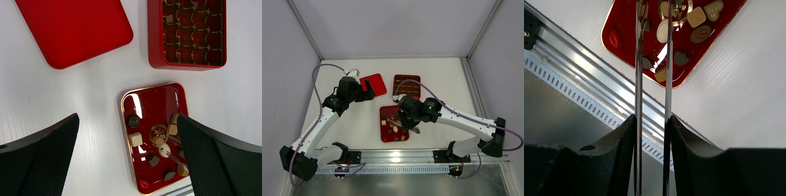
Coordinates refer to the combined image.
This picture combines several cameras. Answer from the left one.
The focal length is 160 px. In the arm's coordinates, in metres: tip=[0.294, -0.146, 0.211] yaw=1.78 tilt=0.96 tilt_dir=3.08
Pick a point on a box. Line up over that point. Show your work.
Box: pixel (153, 40)
Spot straight below the gripper: (95, 110)
Gap right in the image ≈ 0.119 m
Gap up in the image ≈ 0.151 m
Image right, in the arm's axes = (cos(yaw), sin(yaw)) = (cos(1.78), sin(1.78)) = (-0.208, 0.978)
Image up, in the arm's axes = (-sin(yaw), cos(yaw)) = (-0.978, -0.208)
Move = gap right × image right + gap up × image up = 0.119 × (-0.208, 0.978) + 0.151 × (-0.978, -0.208) = (-0.172, 0.085) m
Target = tip + move = (0.294, -0.146) + (-0.172, 0.085) = (0.122, -0.061) m
Distance to move = √((-0.172)² + 0.085²) = 0.192 m
Lined up before the move (within 0.02 m)? 0.192 ≥ 0.02, so no
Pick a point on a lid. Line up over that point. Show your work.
Lid: pixel (73, 28)
Spot straight below the gripper: (95, 110)
Gap right in the image ≈ -0.044 m
Gap up in the image ≈ 0.162 m
Image right, in the arm's axes = (cos(yaw), sin(yaw)) = (cos(1.78), sin(1.78)) = (-0.208, 0.978)
Image up, in the arm's axes = (-sin(yaw), cos(yaw)) = (-0.978, -0.208)
Move = gap right × image right + gap up × image up = -0.044 × (-0.208, 0.978) + 0.162 × (-0.978, -0.208) = (-0.149, -0.077) m
Target = tip + move = (0.294, -0.146) + (-0.149, -0.077) = (0.145, -0.223) m
Distance to move = √((-0.149)² + (-0.077)²) = 0.168 m
Lined up before the move (within 0.02 m)? 0.168 ≥ 0.02, so no
